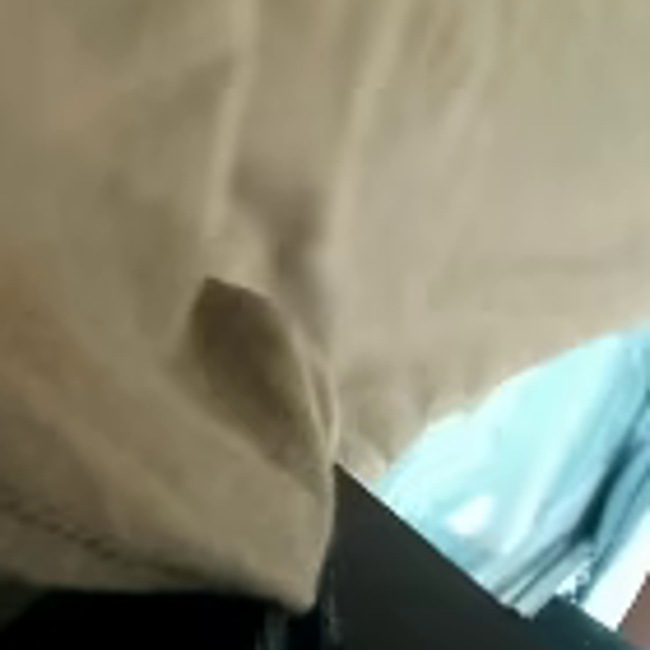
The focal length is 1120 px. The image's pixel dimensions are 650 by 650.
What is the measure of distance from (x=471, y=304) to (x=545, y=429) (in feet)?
0.635

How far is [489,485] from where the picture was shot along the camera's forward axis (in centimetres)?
45.4

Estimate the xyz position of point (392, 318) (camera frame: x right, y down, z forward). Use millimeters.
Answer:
(16, -2, 267)

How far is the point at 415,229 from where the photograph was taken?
0.256m

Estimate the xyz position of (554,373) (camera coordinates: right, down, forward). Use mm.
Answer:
(92, 20, 448)

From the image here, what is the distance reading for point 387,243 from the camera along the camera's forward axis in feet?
0.811

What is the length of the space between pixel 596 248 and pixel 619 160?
0.033 metres

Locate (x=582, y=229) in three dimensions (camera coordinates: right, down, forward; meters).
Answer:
(0.082, -0.030, 0.357)

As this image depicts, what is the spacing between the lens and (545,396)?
45.4 cm

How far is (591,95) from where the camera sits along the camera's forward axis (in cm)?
31.3

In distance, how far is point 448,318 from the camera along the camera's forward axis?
29.8 cm

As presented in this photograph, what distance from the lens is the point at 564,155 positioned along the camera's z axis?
1.034 ft

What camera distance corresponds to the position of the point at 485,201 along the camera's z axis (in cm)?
28.4

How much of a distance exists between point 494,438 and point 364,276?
194 millimetres

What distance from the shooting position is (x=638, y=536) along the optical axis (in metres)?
0.692

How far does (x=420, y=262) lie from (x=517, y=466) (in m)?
0.230
